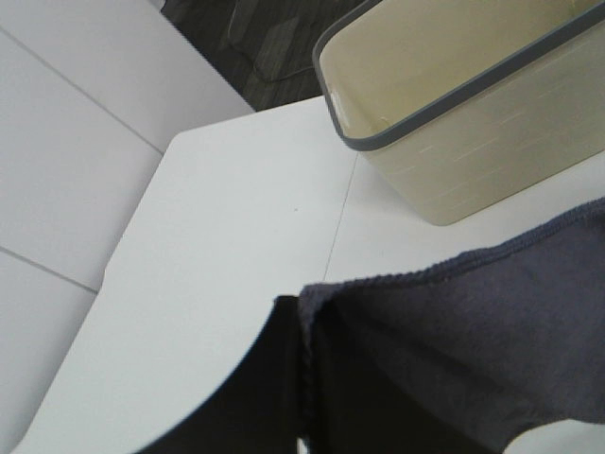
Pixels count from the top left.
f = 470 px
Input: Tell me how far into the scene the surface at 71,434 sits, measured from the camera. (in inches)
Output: 30.3 in.
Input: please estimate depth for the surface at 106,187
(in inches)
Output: 40.0 in.
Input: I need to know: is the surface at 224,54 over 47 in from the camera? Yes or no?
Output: Yes.
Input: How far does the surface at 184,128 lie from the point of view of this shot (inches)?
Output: 48.6 in.
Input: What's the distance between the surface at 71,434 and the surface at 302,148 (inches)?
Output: 24.2 in.
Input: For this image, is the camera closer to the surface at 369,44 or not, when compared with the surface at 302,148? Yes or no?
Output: Yes.
